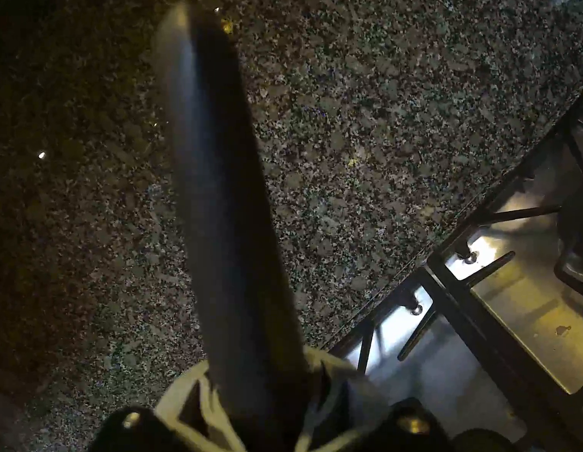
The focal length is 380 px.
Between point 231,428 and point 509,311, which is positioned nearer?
point 231,428

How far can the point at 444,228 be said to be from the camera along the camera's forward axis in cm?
49.2

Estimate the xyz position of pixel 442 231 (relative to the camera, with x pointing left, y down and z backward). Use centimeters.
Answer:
(-20.1, 0.6, -49.2)

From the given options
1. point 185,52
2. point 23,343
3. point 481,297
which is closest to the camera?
point 185,52

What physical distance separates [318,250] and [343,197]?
0.249ft

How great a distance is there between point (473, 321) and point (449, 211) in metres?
0.198

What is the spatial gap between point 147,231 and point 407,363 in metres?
0.337

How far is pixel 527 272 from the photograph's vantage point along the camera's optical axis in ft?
1.063

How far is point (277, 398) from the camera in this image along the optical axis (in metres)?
0.083

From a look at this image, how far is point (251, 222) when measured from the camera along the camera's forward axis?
80 millimetres

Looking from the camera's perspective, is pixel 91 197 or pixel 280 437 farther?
pixel 91 197

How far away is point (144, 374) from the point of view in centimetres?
52.1

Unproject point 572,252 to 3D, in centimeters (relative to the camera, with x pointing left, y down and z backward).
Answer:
(-24.1, 2.1, -30.0)

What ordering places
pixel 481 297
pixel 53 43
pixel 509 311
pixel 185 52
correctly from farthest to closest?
pixel 53 43, pixel 481 297, pixel 509 311, pixel 185 52

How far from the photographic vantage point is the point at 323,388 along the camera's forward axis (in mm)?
91

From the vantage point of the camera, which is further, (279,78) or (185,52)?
(279,78)

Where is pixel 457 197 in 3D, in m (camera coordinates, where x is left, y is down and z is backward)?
(-0.214, -0.038, -0.480)

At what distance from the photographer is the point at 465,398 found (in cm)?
28.4

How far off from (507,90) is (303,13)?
0.866ft

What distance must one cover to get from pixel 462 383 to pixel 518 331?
0.205 feet

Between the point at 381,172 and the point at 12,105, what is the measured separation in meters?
0.450

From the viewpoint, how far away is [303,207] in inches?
18.30

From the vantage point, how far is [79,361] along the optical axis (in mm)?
504
